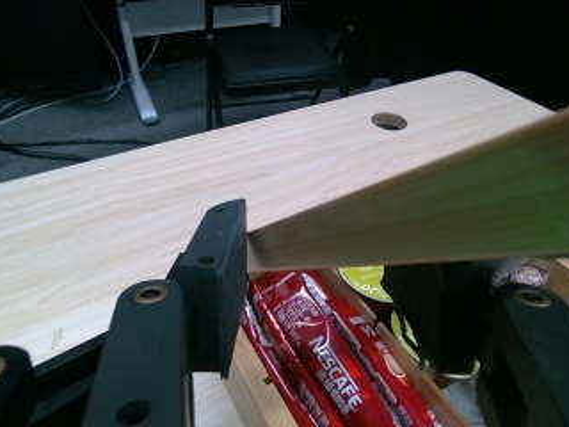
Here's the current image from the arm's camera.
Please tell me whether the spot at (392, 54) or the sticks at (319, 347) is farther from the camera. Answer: The spot at (392, 54) is more distant.
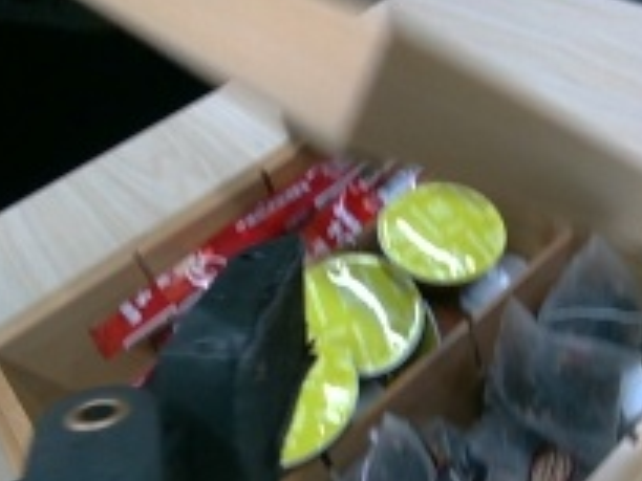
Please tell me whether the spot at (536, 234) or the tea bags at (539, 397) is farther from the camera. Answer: The spot at (536, 234) is more distant.
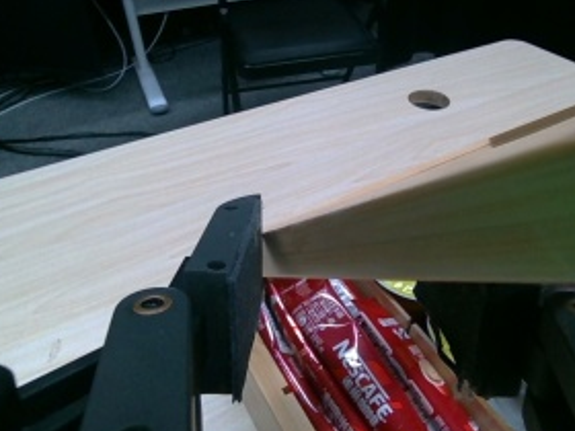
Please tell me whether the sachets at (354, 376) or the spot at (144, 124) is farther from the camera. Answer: The spot at (144, 124) is more distant.
